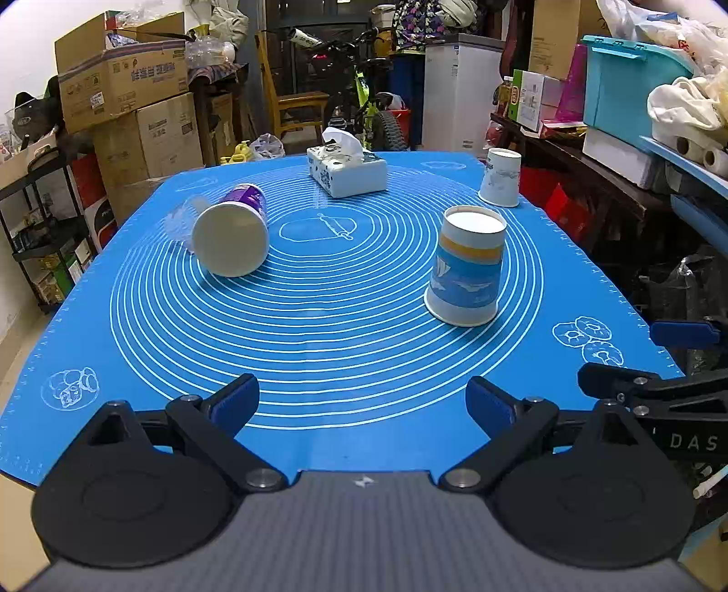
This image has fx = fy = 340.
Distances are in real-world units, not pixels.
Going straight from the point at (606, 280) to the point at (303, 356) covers 34.7 cm.
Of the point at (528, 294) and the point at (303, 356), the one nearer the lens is the point at (303, 356).
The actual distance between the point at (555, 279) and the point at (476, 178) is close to 30.5 cm.
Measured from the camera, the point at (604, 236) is 68.9 cm away.
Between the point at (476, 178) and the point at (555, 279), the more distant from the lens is the point at (476, 178).
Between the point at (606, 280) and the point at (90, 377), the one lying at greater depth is the point at (606, 280).
